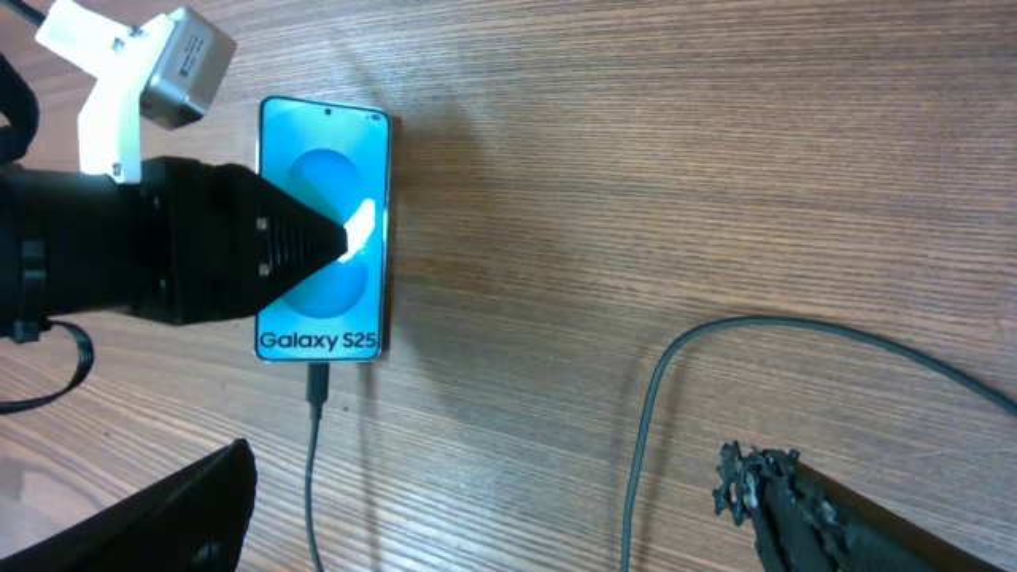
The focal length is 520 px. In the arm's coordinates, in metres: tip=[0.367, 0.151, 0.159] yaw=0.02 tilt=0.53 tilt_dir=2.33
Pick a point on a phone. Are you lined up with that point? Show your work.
Phone: pixel (323, 140)
Where the gripper would land: (632, 341)
Gap right in the image: about -0.156 m
Gap up in the image: about 0.101 m
Image right, in the arm's axes = (cos(yaw), sin(yaw)) = (cos(0.02), sin(0.02)) = (1.000, 0.020)
Image up, in the arm's axes = (-sin(yaw), cos(yaw)) = (-0.020, 1.000)
Move = gap right * image right + gap up * image up = -0.156 * (1.000, 0.020) + 0.101 * (-0.020, 1.000) = (-0.158, 0.098) m
New position = tip + move = (0.367, 0.151) + (-0.158, 0.098) = (0.209, 0.249) m
Length of the move = sqrt((-0.158)^2 + 0.098^2) = 0.186 m
Lined up (within 0.02 m)? 0.186 >= 0.02, so no
